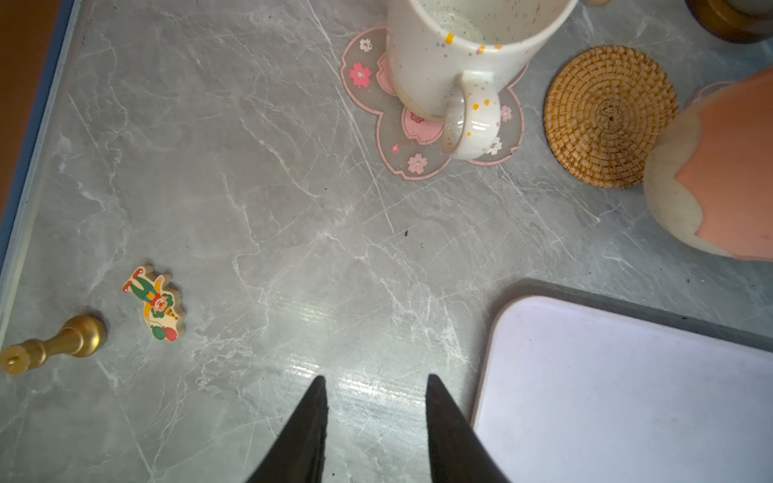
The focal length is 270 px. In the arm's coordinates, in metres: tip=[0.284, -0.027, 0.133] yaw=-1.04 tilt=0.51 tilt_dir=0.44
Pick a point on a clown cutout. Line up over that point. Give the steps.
Clown cutout: at (162, 310)
Where the gripper would land: (371, 310)
Error right in the picture ≈ -0.157 m
Error up in the picture ≈ 0.004 m
Picture right, in the arm's axes = (cos(yaw), sin(yaw)) = (cos(-1.04), sin(-1.04)) = (0.506, -0.862)
Picture up, in the arm's axes = (-sin(yaw), cos(yaw)) = (0.862, 0.506)
Move = error right × picture right + error up × picture up = -0.157 × (0.506, -0.862) + 0.004 × (0.862, 0.506) = (-0.076, 0.137) m
New position = tip + move = (0.284, -0.027) + (-0.076, 0.137) = (0.208, 0.110) m
Distance to move = √((-0.076)² + 0.137²) = 0.157 m
Lined up already (within 0.02 m)? 0.157 ≥ 0.02, so no
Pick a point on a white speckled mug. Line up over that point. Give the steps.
White speckled mug: at (460, 46)
Where the gripper would land: (371, 310)
Error right in the picture ≈ 0.039 m
Error up in the picture ≈ 0.133 m
Picture right, in the arm's axes = (cos(yaw), sin(yaw)) = (cos(-1.04), sin(-1.04)) = (0.506, -0.862)
Picture up, in the arm's axes = (-sin(yaw), cos(yaw)) = (0.862, 0.506)
Move = error right × picture right + error up × picture up = 0.039 × (0.506, -0.862) + 0.133 × (0.862, 0.506) = (0.134, 0.034) m
New position = tip + move = (0.284, -0.027) + (0.134, 0.034) = (0.418, 0.007) m
Distance to move = √(0.134² + 0.034²) = 0.138 m
Lined up already (within 0.02 m)? 0.138 ≥ 0.02, so no
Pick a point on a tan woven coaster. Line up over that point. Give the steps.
Tan woven coaster: at (610, 104)
Where the gripper would land: (371, 310)
Error right in the picture ≈ 0.194 m
Error up in the picture ≈ 0.154 m
Picture right, in the arm's axes = (cos(yaw), sin(yaw)) = (cos(-1.04), sin(-1.04)) = (0.506, -0.862)
Picture up, in the arm's axes = (-sin(yaw), cos(yaw)) = (0.862, 0.506)
Move = error right × picture right + error up × picture up = 0.194 × (0.506, -0.862) + 0.154 × (0.862, 0.506) = (0.231, -0.089) m
New position = tip + move = (0.284, -0.027) + (0.231, -0.089) = (0.515, -0.116) m
Distance to move = √(0.231² + (-0.089)²) = 0.248 m
Lined up already (within 0.02 m)? 0.248 ≥ 0.02, so no
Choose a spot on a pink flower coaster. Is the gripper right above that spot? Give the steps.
Pink flower coaster: at (414, 158)
Where the gripper would land: (371, 310)
Error right in the picture ≈ 0.035 m
Error up in the picture ≈ 0.114 m
Picture right, in the arm's axes = (cos(yaw), sin(yaw)) = (cos(-1.04), sin(-1.04)) = (0.506, -0.862)
Picture up, in the arm's axes = (-sin(yaw), cos(yaw)) = (0.862, 0.506)
Move = error right × picture right + error up × picture up = 0.035 × (0.506, -0.862) + 0.114 × (0.862, 0.506) = (0.116, 0.028) m
New position = tip + move = (0.284, -0.027) + (0.116, 0.028) = (0.400, 0.001) m
Distance to move = √(0.116² + 0.028²) = 0.119 m
Lined up (within 0.02 m)? 0.119 ≥ 0.02, so no
